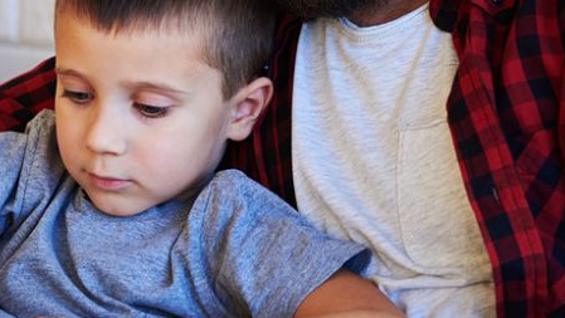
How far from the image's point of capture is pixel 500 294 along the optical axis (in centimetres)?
118

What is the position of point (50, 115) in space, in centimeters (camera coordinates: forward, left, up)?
(140, 24, 5)

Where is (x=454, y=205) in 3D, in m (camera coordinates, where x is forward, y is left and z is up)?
(1.26, -0.16, -0.04)

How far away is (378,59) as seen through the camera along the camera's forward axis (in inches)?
52.0

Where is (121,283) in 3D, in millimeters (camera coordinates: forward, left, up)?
(1255, 150, -116)

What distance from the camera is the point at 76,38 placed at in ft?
4.12

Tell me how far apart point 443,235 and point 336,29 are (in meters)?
0.25

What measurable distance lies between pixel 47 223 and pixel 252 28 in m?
0.28

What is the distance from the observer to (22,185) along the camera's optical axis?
4.44ft

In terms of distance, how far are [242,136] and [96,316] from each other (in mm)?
237

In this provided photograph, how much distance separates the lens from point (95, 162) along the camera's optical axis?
1.25m

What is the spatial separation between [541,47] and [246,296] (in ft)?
1.12

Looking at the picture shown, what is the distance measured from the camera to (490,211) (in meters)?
1.19

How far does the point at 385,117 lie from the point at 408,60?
0.06 m

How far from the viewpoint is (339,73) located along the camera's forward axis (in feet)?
4.43

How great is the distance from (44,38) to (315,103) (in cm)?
104

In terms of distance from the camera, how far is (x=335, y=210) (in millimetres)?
1316

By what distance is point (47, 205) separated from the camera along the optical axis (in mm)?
1349
